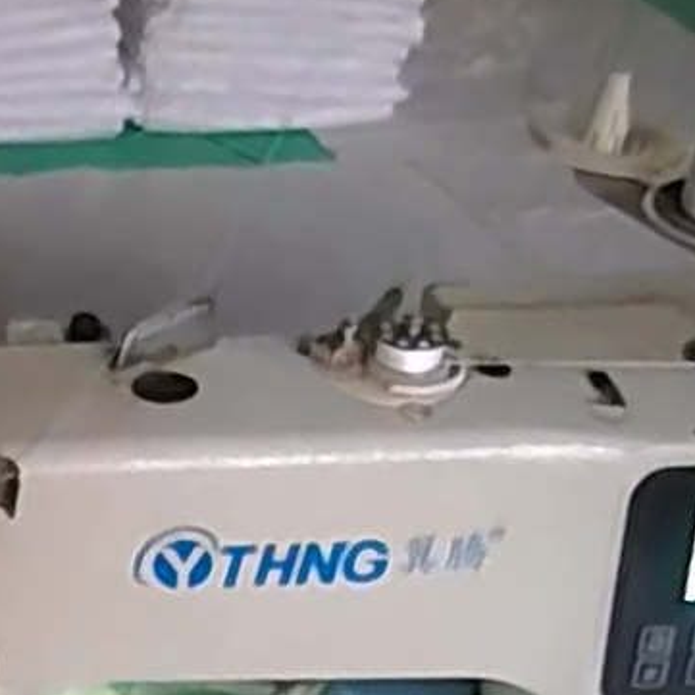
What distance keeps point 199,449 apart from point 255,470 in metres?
0.019

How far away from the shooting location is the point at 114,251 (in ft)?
9.394

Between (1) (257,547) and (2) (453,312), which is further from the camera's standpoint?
(2) (453,312)

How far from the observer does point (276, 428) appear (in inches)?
18.94

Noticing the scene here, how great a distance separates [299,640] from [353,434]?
75 mm

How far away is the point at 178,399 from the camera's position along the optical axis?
19.17 inches

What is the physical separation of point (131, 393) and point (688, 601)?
20.6cm

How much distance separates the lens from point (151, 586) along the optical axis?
477 millimetres

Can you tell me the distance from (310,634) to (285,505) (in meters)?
0.052

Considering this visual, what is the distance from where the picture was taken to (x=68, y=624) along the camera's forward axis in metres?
0.478

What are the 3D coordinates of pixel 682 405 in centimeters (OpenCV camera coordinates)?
(11.5, 2.0, 51.1)

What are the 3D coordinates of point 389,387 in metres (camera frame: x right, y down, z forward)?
(0.014, 0.014, 0.503)

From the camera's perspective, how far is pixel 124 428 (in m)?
0.468

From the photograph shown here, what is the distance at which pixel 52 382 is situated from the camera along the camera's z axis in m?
0.487

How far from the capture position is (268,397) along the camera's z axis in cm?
49.6

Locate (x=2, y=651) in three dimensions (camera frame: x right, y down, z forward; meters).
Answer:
(-0.112, 0.099, 0.479)

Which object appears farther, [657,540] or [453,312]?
[453,312]

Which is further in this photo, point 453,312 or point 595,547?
point 453,312

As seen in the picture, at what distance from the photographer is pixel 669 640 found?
0.520 metres

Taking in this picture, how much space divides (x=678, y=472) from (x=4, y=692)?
0.237 metres

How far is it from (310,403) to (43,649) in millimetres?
119
